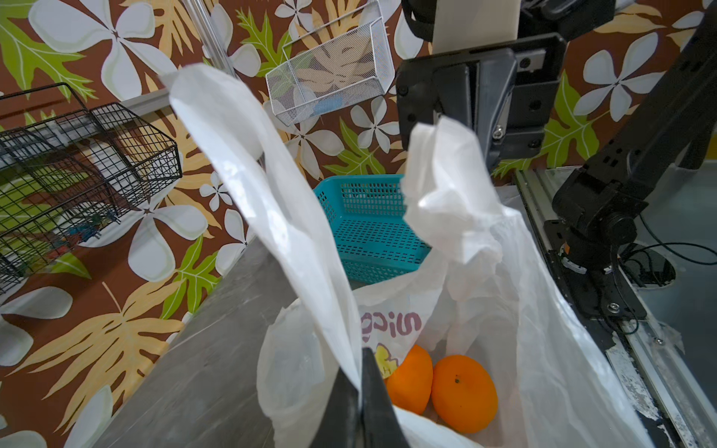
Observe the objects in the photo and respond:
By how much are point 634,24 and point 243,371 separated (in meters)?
0.893

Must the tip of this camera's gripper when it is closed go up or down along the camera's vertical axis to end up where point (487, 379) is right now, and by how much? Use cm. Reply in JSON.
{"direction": "down", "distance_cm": 11.8}

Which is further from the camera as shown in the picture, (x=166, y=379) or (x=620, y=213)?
(x=166, y=379)

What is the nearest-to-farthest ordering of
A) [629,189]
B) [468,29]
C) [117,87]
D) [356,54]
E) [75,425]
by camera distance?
[468,29] < [629,189] < [75,425] < [117,87] < [356,54]

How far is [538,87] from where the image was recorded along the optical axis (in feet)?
0.518

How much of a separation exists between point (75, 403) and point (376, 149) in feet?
2.527

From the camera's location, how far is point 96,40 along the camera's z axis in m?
0.451

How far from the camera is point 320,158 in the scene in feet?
2.628

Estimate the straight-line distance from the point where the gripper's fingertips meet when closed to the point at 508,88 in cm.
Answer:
15.2

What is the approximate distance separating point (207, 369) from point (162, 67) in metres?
0.600

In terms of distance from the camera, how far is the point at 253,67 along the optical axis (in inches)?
27.11

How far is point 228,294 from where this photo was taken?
23.16 inches

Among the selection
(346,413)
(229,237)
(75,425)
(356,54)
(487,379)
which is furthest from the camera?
(229,237)

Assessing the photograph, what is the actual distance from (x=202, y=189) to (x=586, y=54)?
0.881 metres

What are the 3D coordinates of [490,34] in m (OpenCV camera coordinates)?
(0.082, -0.108, 0.154)

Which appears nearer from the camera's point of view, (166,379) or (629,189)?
(629,189)

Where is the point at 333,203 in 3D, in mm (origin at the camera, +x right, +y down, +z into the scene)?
(-63, -47, 684)

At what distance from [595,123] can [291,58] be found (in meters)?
0.717

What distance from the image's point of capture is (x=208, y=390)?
0.421 m

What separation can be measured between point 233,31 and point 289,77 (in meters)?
0.179

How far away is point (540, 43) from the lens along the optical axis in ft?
0.491

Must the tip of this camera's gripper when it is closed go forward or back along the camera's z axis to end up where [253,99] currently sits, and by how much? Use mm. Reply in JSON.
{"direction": "back", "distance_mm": 18}

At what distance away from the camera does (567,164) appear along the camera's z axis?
2.005ft

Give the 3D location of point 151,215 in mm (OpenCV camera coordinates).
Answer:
(-431, -13, 526)

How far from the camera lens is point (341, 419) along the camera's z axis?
2.46 inches

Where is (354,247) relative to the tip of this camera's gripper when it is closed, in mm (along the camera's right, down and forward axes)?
(-5, 8, 501)

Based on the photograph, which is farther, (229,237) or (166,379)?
(229,237)
